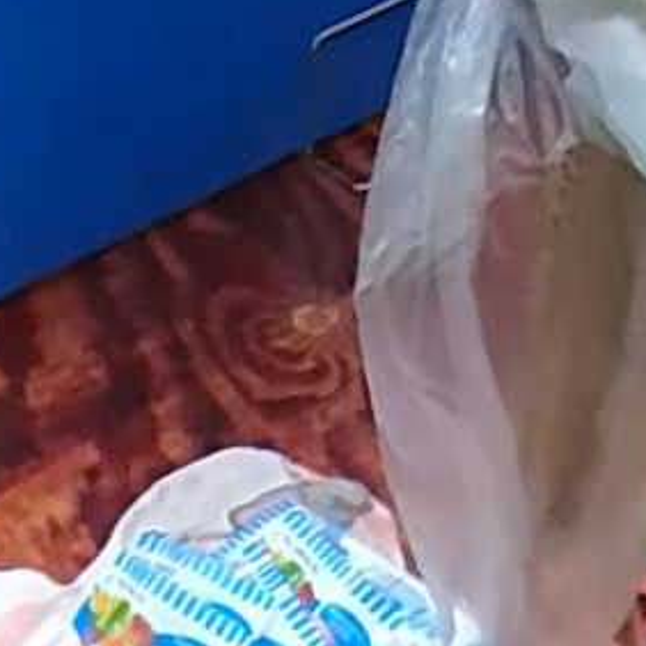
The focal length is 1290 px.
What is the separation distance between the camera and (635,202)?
317 millimetres

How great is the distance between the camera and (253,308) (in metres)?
0.633

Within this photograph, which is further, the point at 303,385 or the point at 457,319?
the point at 303,385

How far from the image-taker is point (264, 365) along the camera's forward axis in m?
0.601

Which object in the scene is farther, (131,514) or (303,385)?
(303,385)

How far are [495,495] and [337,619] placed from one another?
109mm

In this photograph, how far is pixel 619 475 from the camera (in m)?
0.370

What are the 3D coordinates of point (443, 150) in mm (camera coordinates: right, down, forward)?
(29, -41, 314)

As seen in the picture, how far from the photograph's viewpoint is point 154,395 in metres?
0.582

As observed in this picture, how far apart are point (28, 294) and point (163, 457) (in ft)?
0.443

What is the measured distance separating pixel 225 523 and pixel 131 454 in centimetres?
5.9

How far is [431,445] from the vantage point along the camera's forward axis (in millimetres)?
350

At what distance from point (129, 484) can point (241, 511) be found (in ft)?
0.174

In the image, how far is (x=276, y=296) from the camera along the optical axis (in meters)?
0.636

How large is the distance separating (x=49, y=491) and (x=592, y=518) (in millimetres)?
254

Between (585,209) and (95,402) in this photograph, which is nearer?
(585,209)

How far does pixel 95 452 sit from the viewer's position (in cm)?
55.3

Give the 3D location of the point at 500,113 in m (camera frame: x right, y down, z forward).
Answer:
(0.041, -0.048, 0.304)

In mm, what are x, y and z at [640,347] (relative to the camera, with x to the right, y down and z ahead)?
(84, 7, 346)

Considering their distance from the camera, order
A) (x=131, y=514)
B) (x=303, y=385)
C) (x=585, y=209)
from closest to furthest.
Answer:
(x=585, y=209) → (x=131, y=514) → (x=303, y=385)

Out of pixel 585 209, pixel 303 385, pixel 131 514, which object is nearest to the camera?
pixel 585 209

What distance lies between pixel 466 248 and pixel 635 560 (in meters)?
0.130

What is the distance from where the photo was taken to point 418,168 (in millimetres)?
319
